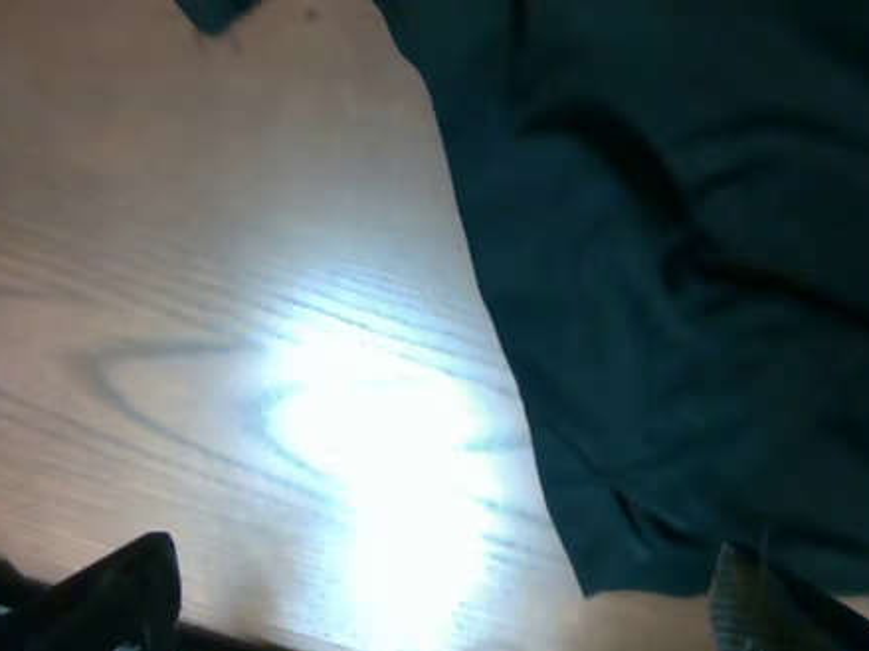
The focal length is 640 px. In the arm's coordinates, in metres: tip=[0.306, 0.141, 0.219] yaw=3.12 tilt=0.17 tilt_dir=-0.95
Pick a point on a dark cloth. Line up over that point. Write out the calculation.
Dark cloth: at (771, 177)
Spot straight below the gripper: (496, 289)
Error right in the image ≈ 0.121 m
Error up in the image ≈ 0.055 m
Image right, in the arm's axes = (cos(yaw), sin(yaw)) = (cos(3.12), sin(3.12)) = (-1.000, 0.022)
Image up, in the arm's axes = (-sin(yaw), cos(yaw)) = (-0.022, -1.000)
Move = error right · image right + error up · image up = 0.121 · (-1.000, 0.022) + 0.055 · (-0.022, -1.000) = (-0.122, -0.052) m
New position = tip + move = (0.306, 0.141) + (-0.122, -0.052) = (0.184, 0.089) m
Length of the move = √((-0.122)² + (-0.052)²) = 0.133 m
Lined up before the move (within 0.02 m)? 0.133 ≥ 0.02, so no
